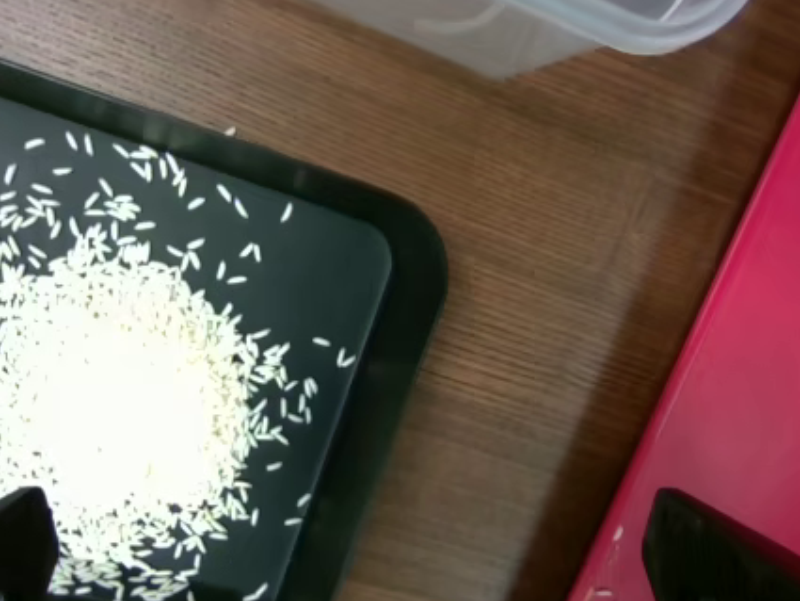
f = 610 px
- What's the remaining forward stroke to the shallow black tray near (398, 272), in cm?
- 12.7 centimetres
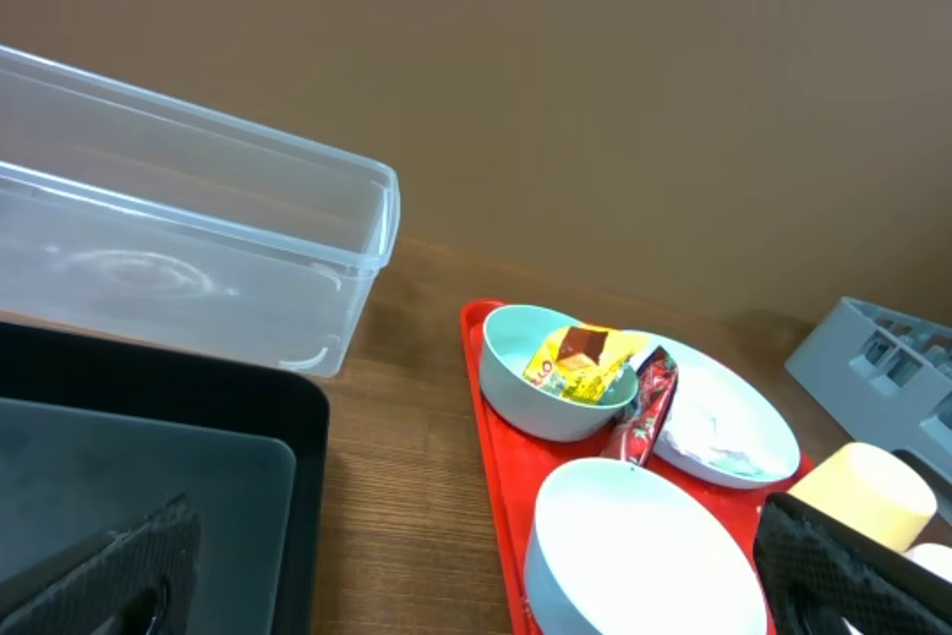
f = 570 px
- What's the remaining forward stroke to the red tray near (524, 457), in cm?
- 22.9 centimetres
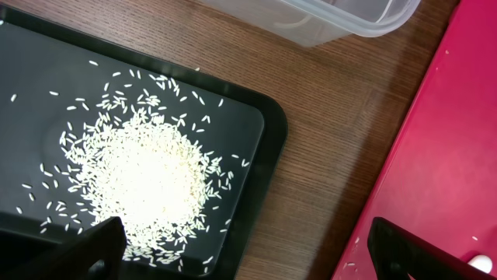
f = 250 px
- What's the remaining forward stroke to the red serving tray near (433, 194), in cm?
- 12.4 centimetres
